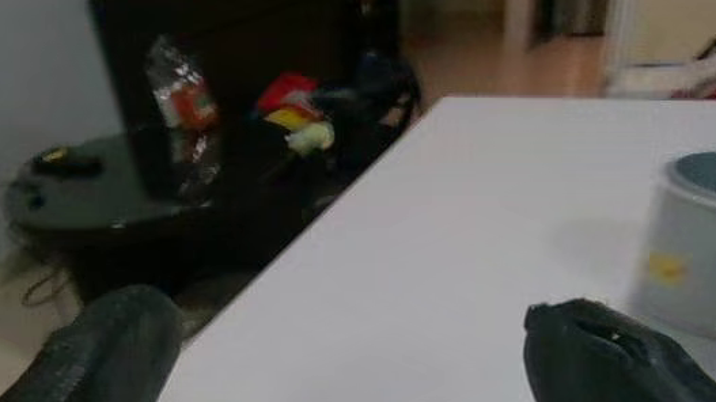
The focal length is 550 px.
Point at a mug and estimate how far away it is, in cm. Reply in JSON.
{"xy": [693, 246], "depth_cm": 29.2}
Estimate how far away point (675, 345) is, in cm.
7.6
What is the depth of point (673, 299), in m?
0.313
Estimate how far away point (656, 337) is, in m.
0.077
